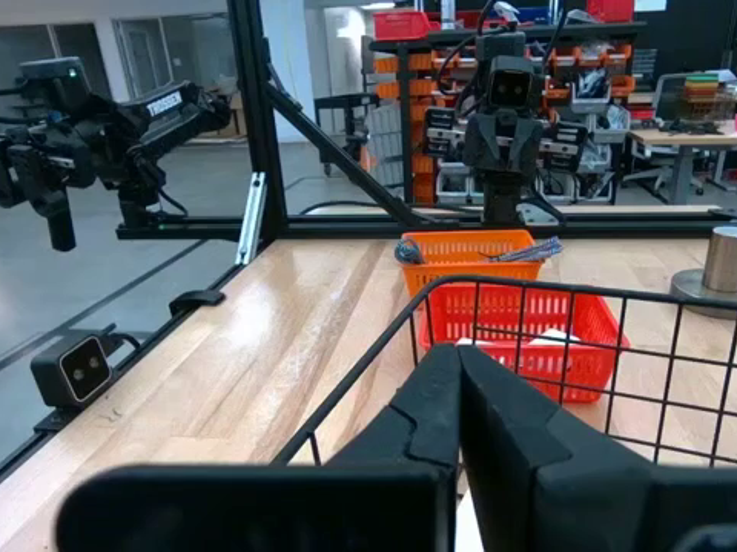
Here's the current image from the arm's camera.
Which one is closer to the lens, the surface at (x=94, y=364) or the surface at (x=728, y=94), in this image? the surface at (x=94, y=364)
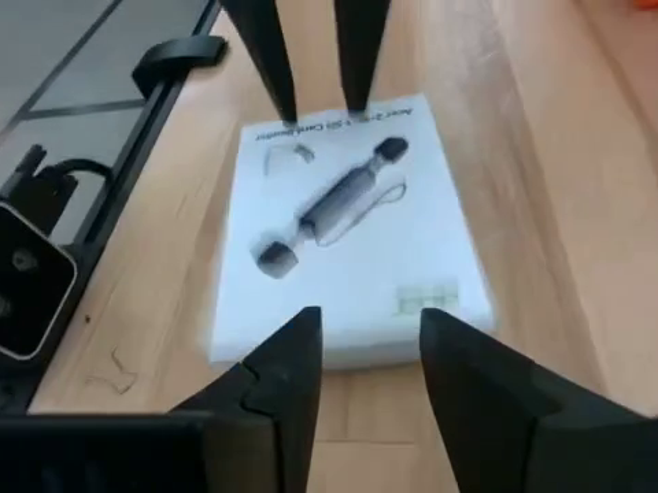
Which one is closer to the lens, the surface at (x=25, y=360) or the surface at (x=627, y=91), in this image? the surface at (x=25, y=360)
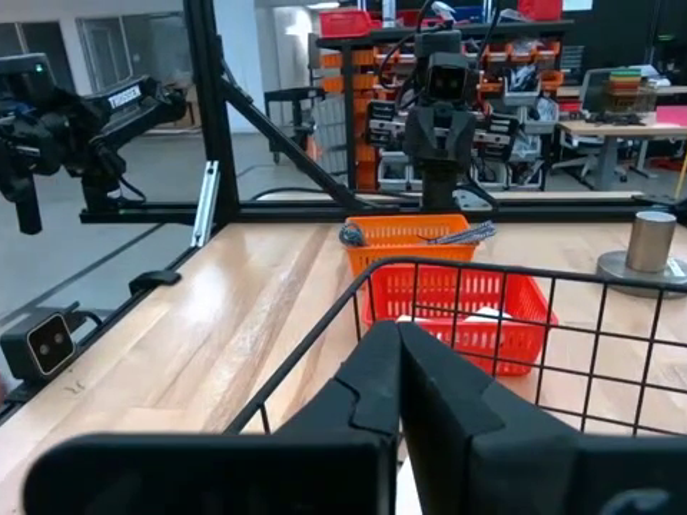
Which one is closer to the lens, the surface at (x=52, y=252) or the surface at (x=661, y=239), in this image? the surface at (x=661, y=239)
